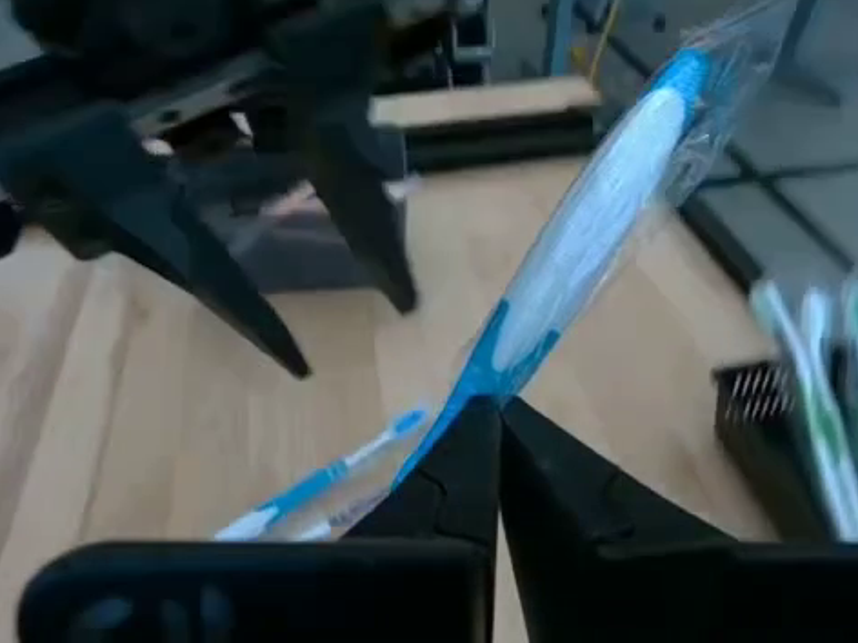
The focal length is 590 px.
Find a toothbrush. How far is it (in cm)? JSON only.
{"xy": [815, 306], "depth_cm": 36.7}
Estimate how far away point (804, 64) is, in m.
2.70
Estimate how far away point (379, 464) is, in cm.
37.6
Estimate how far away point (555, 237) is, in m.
0.11
